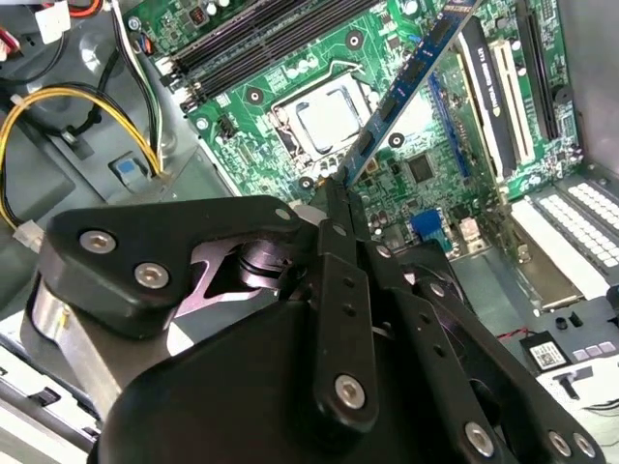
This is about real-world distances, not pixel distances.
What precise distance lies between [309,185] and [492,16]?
0.164 meters

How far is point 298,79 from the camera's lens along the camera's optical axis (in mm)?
258

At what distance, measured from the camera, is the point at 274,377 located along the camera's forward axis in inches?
2.65

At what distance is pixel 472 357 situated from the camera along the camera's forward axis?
0.331 feet

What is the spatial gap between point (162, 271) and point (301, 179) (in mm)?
229

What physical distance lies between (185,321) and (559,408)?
15.6cm

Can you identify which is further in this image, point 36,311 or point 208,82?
point 208,82

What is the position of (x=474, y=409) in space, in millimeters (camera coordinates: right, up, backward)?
(31, -34, -71)

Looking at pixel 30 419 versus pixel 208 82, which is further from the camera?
pixel 208 82

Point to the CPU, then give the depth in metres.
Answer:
(328, 116), 0.266 metres

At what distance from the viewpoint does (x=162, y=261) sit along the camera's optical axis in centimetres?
7.6

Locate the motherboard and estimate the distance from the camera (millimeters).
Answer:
[426, 174], 294 millimeters

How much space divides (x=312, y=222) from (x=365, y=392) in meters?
0.072

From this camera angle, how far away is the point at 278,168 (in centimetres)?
29.3

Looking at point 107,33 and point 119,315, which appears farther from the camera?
point 107,33

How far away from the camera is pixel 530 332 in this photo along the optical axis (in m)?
0.203

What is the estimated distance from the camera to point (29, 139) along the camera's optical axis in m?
0.272

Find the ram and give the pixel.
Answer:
(416,81)

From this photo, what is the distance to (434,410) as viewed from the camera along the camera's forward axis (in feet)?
0.223

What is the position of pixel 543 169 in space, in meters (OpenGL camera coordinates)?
(0.181, 0.046, -0.292)
